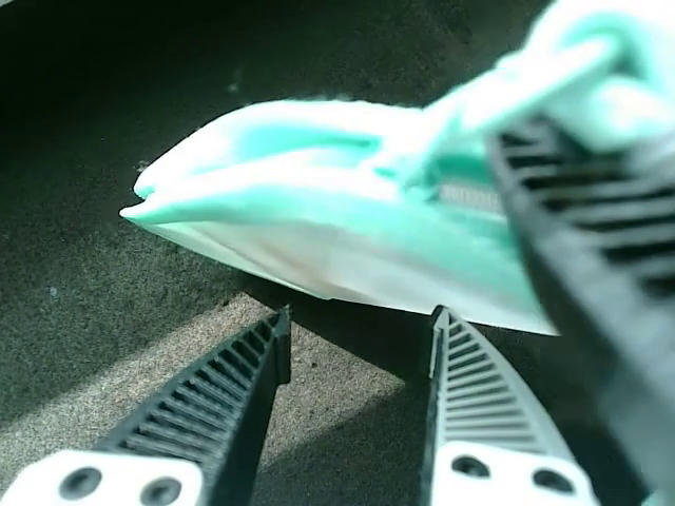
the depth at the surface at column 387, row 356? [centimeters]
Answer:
approx. 28.3 cm
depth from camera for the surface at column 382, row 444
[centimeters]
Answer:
approx. 27.3 cm
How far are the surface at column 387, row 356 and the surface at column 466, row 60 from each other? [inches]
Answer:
approx. 8.1 in
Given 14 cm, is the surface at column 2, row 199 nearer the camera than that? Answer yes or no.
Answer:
no
